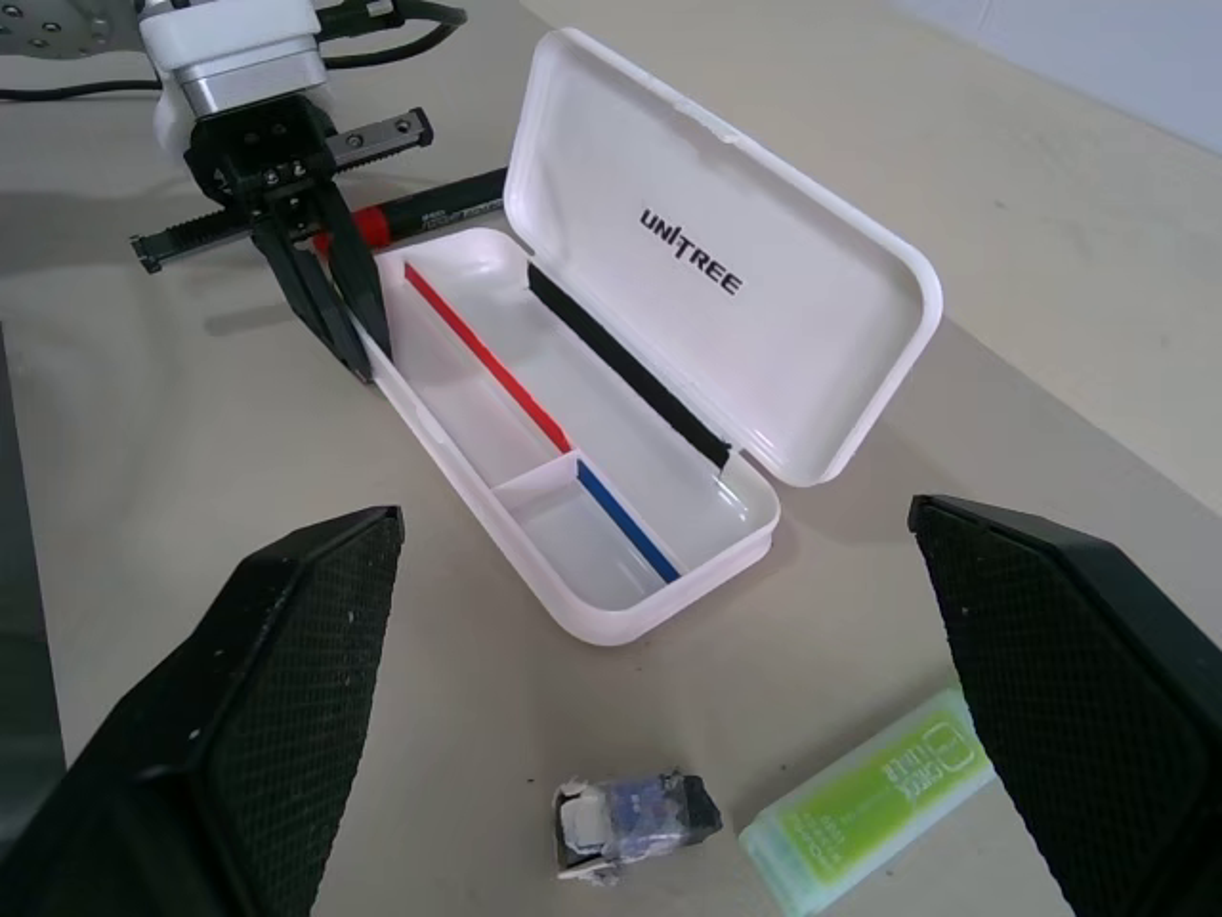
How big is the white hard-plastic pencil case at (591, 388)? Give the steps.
Actual size ≈ 14.3 cm
Edge pixels: (487, 527), (768, 153)
Size in the image = √((768 − 487)² + (527 − 153)²) = 468 px
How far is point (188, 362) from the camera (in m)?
0.284
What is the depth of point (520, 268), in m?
0.335
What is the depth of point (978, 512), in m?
0.088
